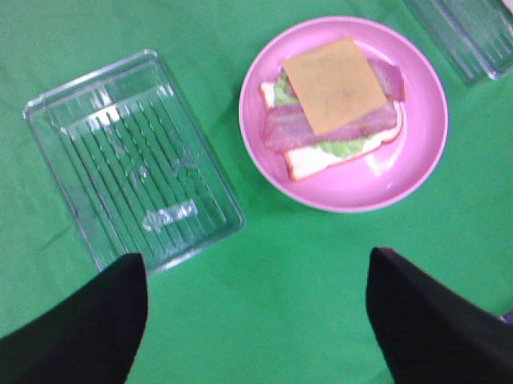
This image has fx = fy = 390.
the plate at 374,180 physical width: 21 cm
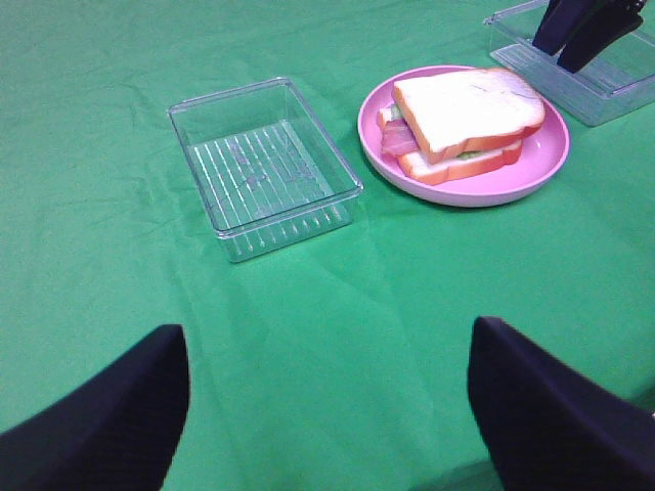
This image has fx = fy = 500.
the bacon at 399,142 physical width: 3 cm
